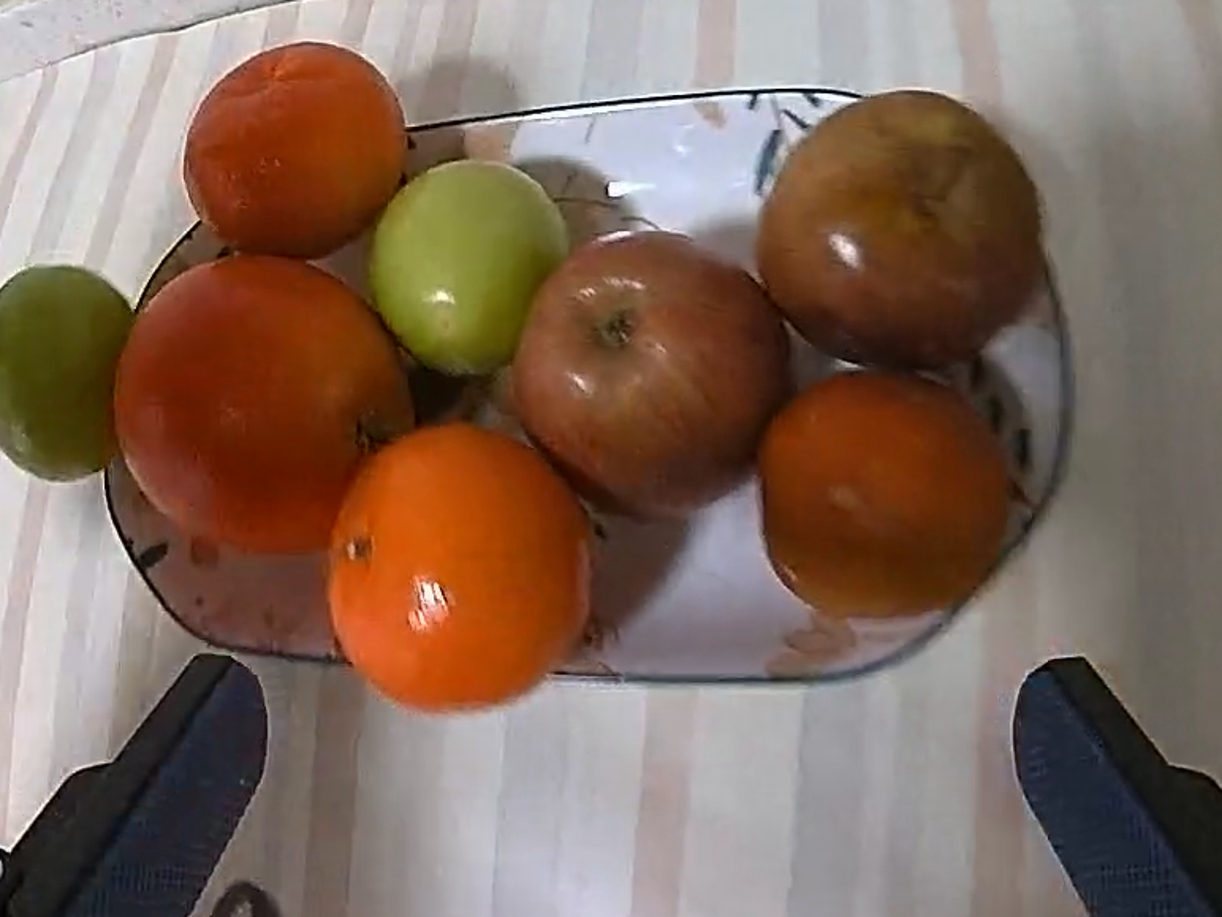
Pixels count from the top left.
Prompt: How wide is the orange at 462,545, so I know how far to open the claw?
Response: 55 mm

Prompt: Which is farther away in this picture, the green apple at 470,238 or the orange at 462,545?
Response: the green apple

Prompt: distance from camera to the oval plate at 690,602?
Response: 238 mm

